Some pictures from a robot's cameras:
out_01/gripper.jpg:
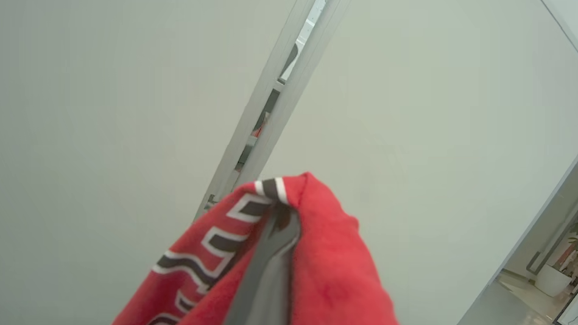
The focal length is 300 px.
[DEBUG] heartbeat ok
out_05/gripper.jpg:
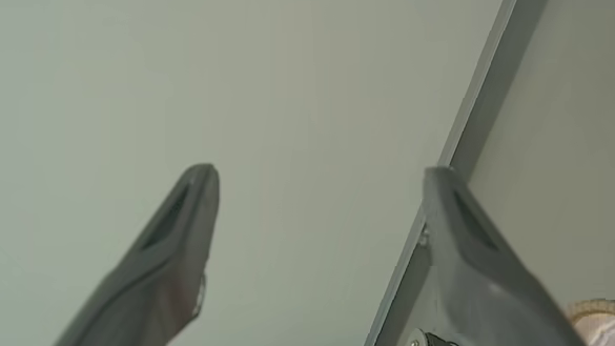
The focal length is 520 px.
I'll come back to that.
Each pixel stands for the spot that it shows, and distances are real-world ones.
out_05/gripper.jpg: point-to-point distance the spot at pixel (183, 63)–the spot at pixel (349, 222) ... 357 mm
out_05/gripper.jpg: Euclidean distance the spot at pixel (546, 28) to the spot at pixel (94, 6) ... 594 mm
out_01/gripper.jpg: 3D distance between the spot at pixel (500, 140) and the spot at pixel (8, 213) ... 1127 mm
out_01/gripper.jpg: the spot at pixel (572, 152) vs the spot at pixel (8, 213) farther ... The spot at pixel (572, 152)
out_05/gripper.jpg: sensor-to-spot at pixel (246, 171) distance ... 737 mm
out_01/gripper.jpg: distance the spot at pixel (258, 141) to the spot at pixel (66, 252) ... 425 mm
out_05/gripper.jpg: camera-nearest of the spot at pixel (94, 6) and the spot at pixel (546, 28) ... The spot at pixel (94, 6)
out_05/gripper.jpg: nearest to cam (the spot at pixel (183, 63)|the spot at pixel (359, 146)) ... The spot at pixel (183, 63)
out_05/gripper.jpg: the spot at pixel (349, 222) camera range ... 817 mm
